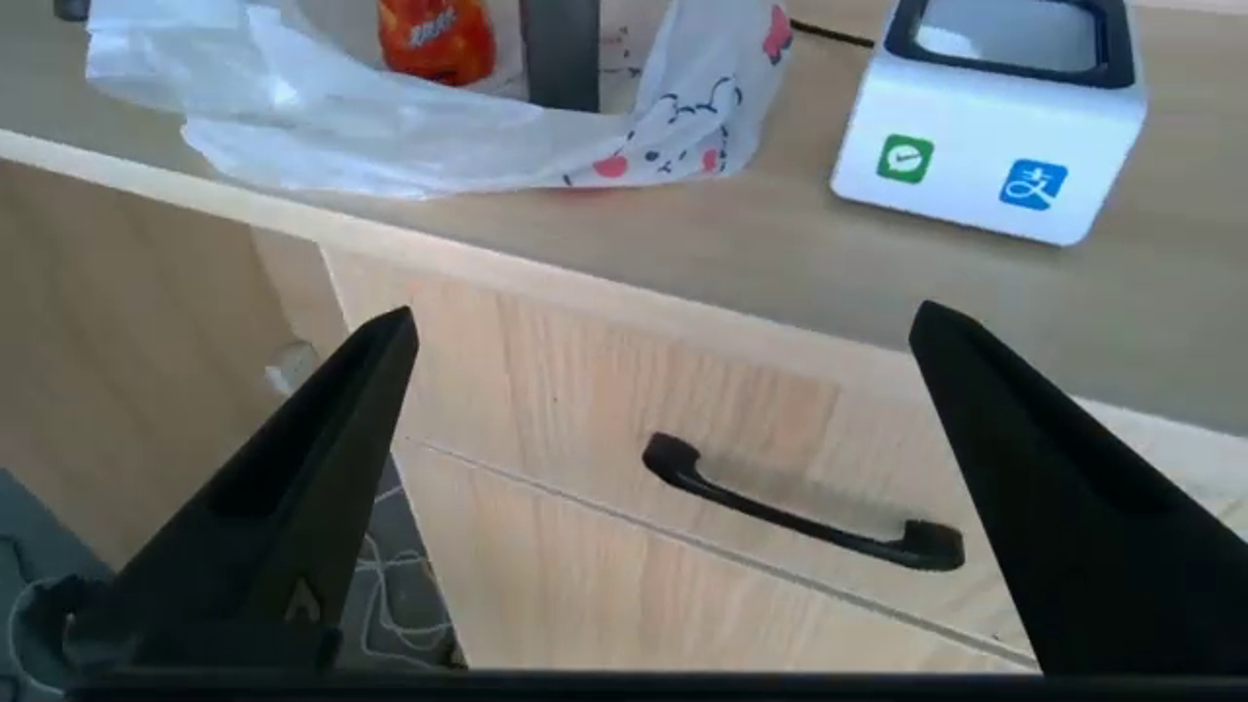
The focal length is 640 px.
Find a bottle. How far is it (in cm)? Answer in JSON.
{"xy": [435, 32], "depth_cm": 33.4}
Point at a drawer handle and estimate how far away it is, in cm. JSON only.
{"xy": [925, 548], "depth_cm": 26.8}
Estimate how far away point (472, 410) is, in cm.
33.9
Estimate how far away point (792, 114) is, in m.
0.331
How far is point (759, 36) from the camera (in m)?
0.295
